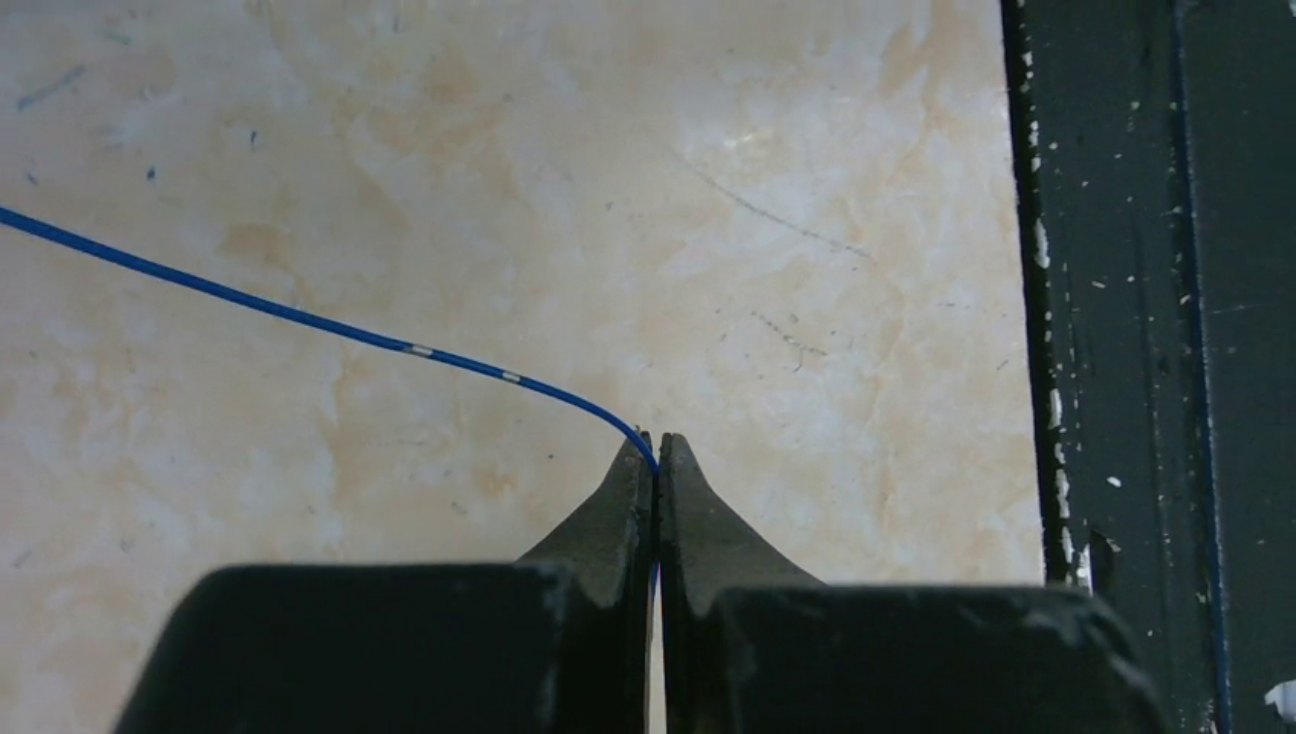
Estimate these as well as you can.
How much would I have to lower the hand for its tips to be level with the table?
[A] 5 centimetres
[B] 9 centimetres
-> B
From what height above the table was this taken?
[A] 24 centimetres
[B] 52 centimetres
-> A
